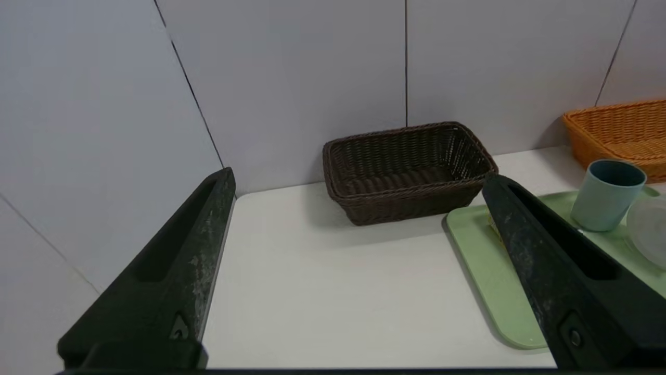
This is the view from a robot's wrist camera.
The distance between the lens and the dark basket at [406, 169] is 0.739 m.
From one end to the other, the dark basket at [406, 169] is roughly 0.293 m.
